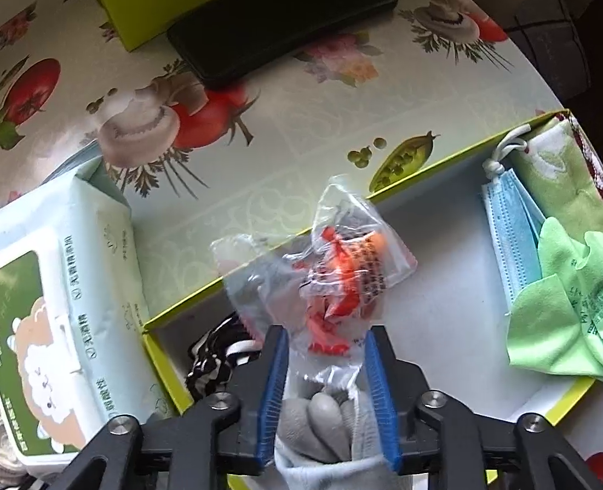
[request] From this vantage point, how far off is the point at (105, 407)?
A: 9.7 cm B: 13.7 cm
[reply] A: 9.7 cm
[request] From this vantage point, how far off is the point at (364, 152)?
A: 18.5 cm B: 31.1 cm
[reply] A: 18.5 cm
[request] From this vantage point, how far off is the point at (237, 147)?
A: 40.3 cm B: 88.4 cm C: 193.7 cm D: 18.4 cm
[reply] D: 18.4 cm
